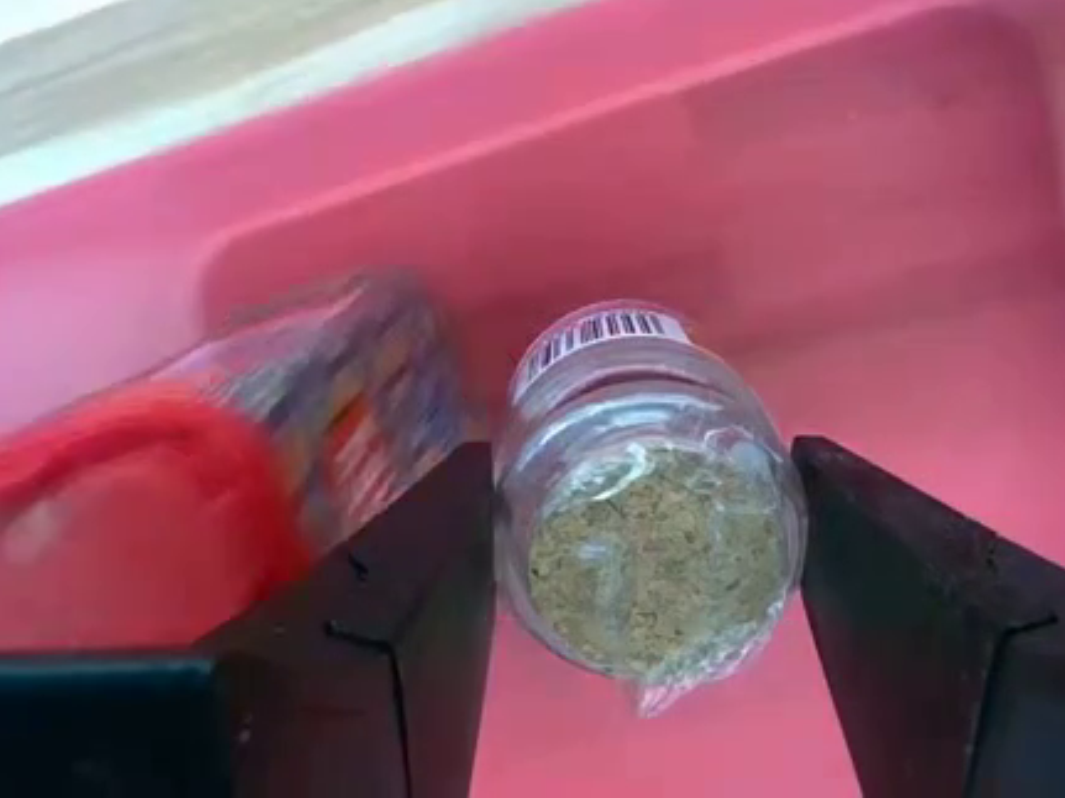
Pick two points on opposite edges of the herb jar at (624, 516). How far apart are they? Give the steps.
True size ≈ 3.9 cm
Opposite edges: (521, 620), (750, 391)
Size in the image = √((750 - 521)² + (620 - 391)²) = 324 px
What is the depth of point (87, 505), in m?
0.08
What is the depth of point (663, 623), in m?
0.09
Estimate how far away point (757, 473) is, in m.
0.09
